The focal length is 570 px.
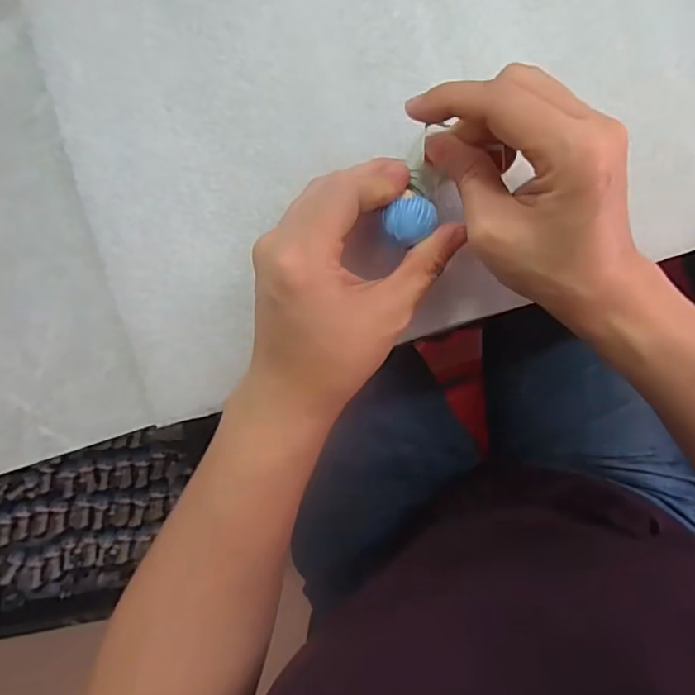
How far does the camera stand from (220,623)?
272 millimetres

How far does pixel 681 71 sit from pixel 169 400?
312 millimetres

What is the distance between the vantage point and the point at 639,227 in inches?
10.84

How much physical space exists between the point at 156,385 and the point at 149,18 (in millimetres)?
181

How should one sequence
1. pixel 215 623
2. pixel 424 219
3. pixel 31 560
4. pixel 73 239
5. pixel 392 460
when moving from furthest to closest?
pixel 31 560, pixel 392 460, pixel 73 239, pixel 215 623, pixel 424 219

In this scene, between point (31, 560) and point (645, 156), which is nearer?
point (645, 156)

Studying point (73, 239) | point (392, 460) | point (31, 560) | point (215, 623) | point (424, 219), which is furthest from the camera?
point (31, 560)

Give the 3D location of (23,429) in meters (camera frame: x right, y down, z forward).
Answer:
(-0.154, 0.037, 0.315)

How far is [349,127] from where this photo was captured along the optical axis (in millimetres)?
283

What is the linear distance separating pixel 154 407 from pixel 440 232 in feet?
0.53

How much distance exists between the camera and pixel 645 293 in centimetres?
21.7

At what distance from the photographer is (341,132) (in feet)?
0.93

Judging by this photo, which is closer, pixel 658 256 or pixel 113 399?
pixel 658 256

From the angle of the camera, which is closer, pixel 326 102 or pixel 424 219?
pixel 424 219

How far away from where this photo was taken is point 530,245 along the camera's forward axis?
0.21m

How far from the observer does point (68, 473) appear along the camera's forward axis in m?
1.06

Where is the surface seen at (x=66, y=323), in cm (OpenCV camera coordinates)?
(-13.5, -1.4, 30.9)

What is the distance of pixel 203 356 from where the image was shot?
11.79 inches

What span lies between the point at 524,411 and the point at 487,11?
330 millimetres

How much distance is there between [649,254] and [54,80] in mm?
308

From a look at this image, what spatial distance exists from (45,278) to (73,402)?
6.3cm

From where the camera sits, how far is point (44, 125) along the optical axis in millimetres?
297

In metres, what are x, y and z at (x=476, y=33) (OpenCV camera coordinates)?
(0.067, -0.164, 0.276)
